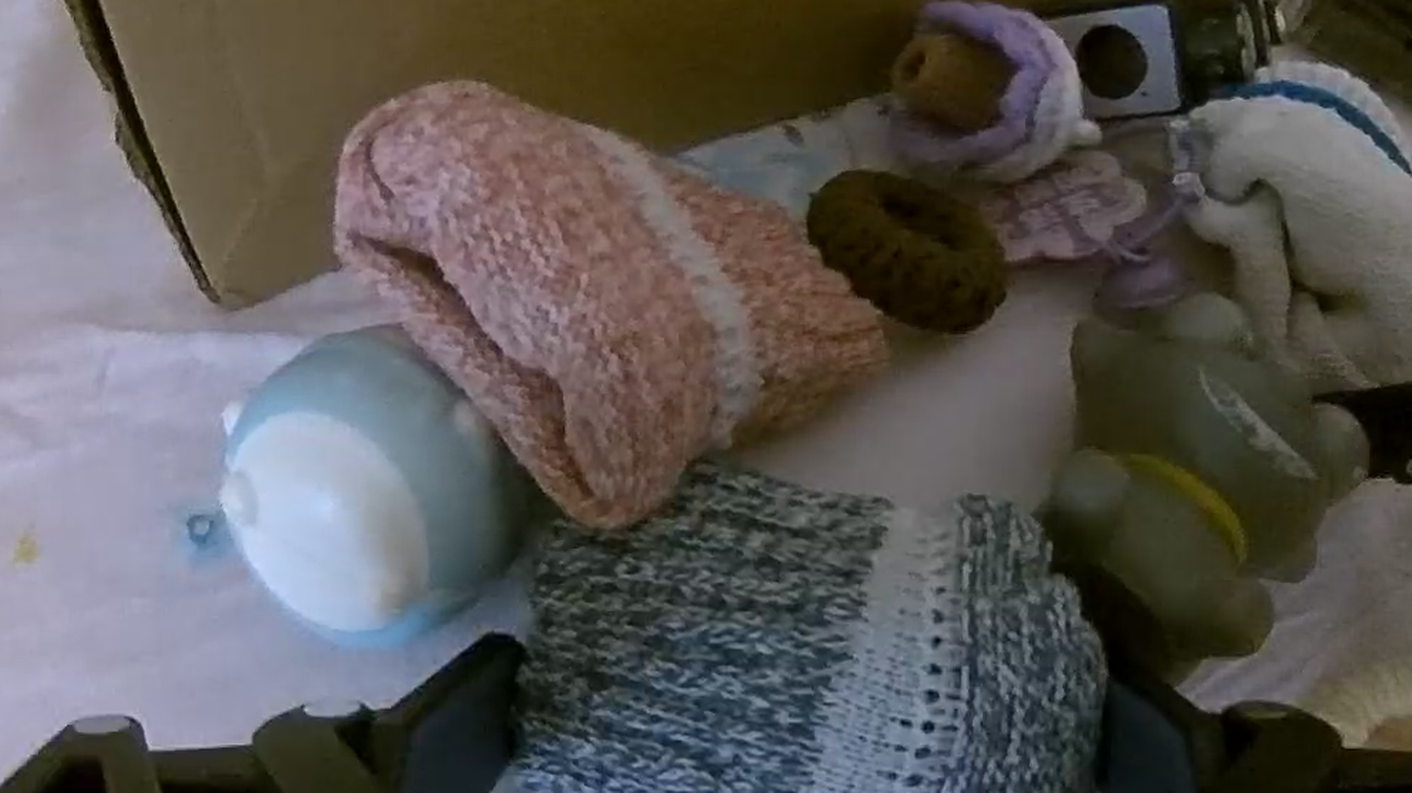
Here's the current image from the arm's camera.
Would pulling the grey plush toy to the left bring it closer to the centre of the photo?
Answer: yes
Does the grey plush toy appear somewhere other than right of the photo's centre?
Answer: no
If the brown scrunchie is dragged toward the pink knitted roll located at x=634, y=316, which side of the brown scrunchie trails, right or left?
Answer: right
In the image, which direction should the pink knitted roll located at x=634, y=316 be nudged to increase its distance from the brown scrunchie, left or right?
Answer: left
